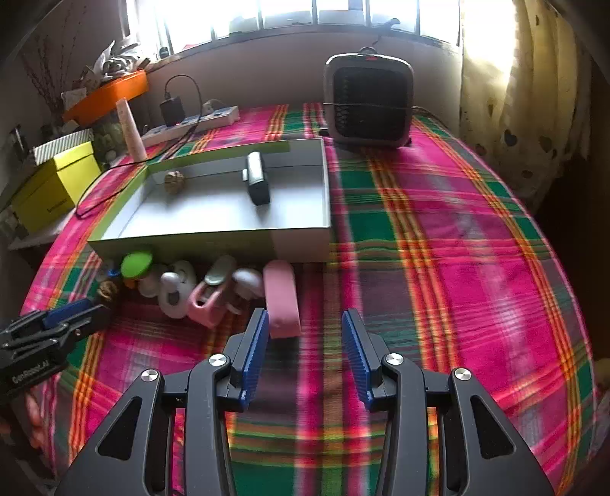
Q1. To slide the pink block at (x=278, y=276) toward the green cap at (x=134, y=266), which way should I push it, right or left, from the camera's view?
A1. left

Q2. If the camera image is displayed rotated a half-turn, which side, left or right, would the green cap at (x=134, y=266) be on relative to the pink block at (x=278, y=276)?
A2. right

